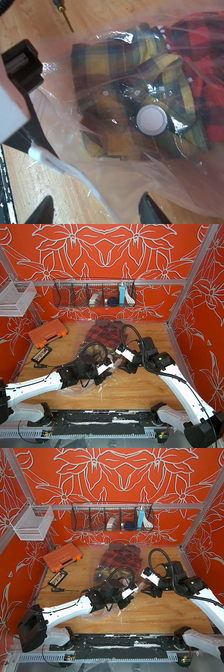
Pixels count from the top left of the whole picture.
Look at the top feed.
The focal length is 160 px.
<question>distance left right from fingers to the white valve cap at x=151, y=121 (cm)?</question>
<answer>Right 11.2 cm.</answer>
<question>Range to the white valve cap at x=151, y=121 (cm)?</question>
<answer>31.9 cm.</answer>
